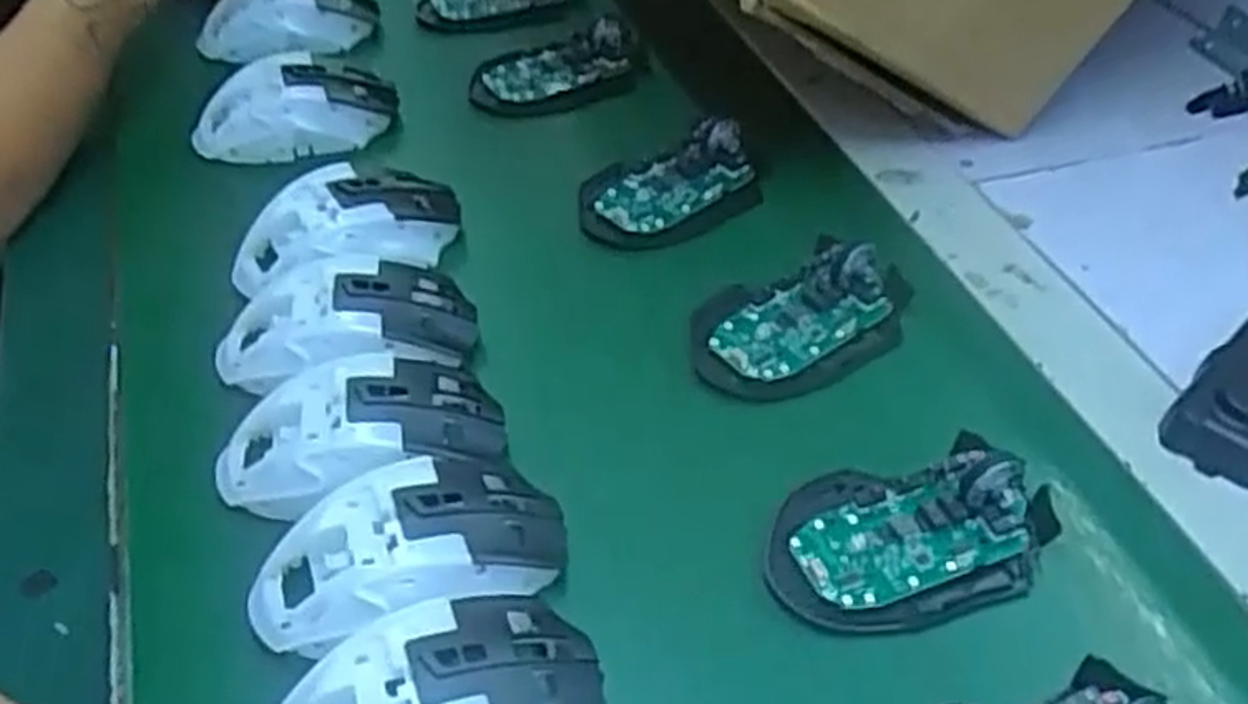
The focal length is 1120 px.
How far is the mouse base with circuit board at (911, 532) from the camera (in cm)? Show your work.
Edges: (766, 582), (1050, 491)
True size ≈ 11.7 cm
Apparent size = √((1050 − 766)² + (582 − 491)²) = 298 px
Distance = focal length × true size ÷ apparent size = 1120 × 11.7 ÷ 298 = 44.0 cm
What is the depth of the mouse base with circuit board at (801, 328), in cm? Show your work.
Edges: (700, 379), (898, 270)
True size ≈ 10.8 cm
Apparent size = √((898 − 700)² + (379 − 270)²) = 226 px
Distance = focal length × true size ÷ apparent size = 1120 × 10.8 ÷ 226 = 53.5 cm
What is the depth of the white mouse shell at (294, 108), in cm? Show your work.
Edges: (199, 114), (397, 114)
True size ≈ 11.7 cm
Apparent size = 397 − 199 = 198 px
Distance = focal length × true size ÷ apparent size = 1120 × 11.7 ÷ 198 = 66.2 cm
